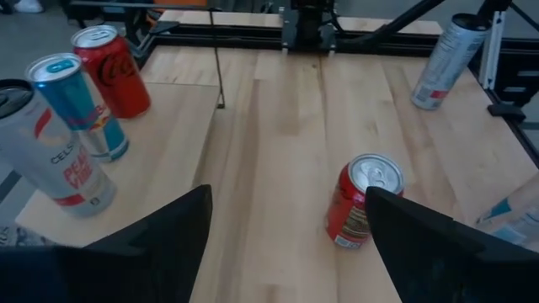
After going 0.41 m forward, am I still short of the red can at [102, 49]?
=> no
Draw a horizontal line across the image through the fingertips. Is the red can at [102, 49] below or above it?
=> above
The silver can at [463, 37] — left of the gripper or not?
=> no
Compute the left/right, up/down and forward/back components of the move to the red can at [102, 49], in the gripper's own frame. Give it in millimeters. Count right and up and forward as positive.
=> -223, 64, 265
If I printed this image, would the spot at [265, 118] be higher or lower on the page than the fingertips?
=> higher
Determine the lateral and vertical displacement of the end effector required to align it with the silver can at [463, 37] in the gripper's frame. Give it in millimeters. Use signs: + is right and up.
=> 276, 82
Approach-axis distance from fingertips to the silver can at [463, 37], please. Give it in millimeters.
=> 344
